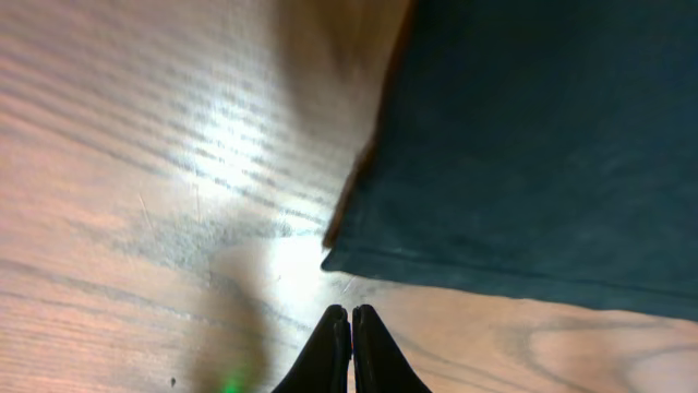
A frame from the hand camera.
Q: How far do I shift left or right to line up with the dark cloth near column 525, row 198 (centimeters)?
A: 8.3 to the right
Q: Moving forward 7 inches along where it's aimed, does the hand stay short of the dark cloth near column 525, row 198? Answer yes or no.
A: no
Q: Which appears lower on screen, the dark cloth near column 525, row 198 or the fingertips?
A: the fingertips
